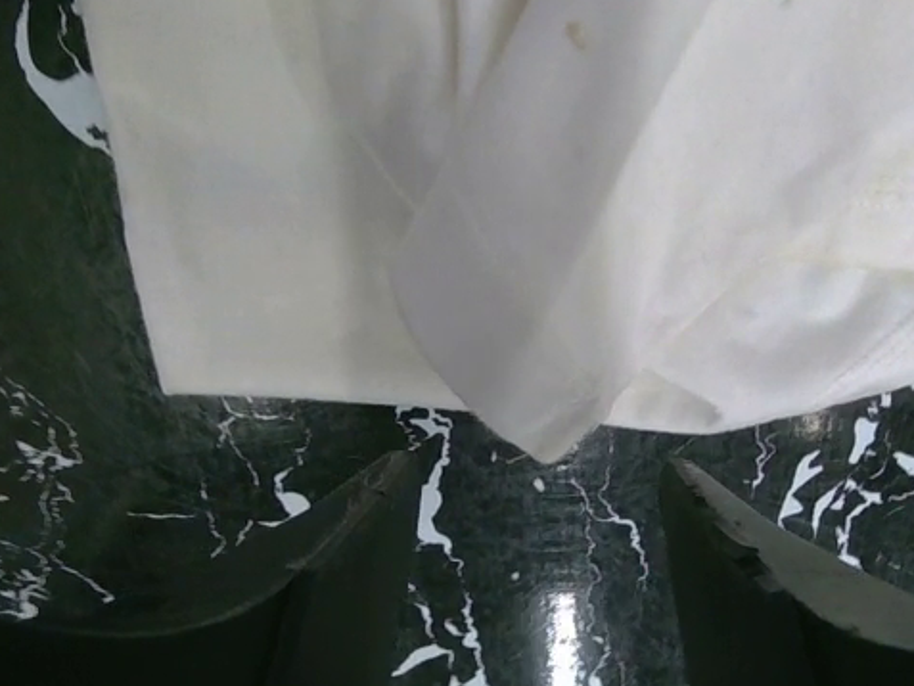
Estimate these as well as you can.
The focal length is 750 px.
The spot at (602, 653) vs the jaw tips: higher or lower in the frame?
lower
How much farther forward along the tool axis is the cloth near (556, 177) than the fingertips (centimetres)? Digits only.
2.4
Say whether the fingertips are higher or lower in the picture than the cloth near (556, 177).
lower
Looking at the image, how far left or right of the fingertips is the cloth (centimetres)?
right by 0.3
